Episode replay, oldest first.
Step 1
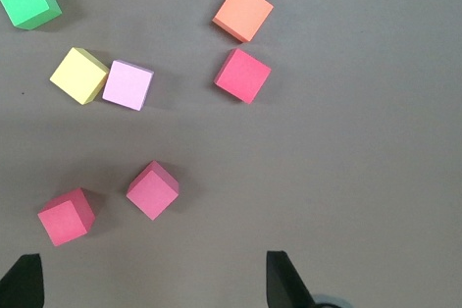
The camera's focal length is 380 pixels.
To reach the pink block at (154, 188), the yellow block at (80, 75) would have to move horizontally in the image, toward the right.
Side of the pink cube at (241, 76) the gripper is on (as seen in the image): left
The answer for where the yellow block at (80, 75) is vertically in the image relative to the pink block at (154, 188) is up.
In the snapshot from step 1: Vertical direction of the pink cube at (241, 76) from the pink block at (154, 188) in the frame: up
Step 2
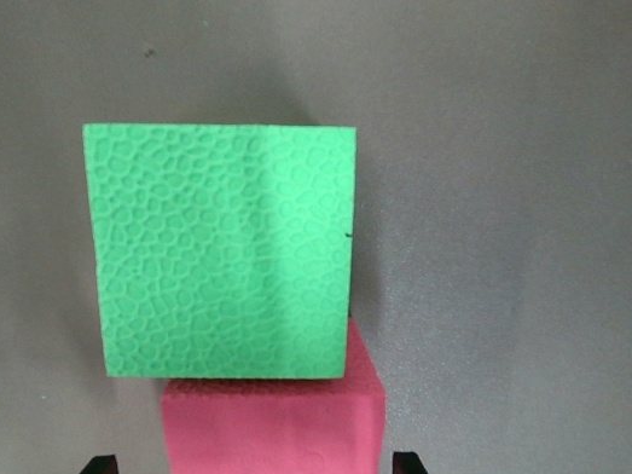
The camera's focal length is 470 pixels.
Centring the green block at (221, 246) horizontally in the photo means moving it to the right.
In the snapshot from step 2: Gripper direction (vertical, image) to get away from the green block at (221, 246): down.
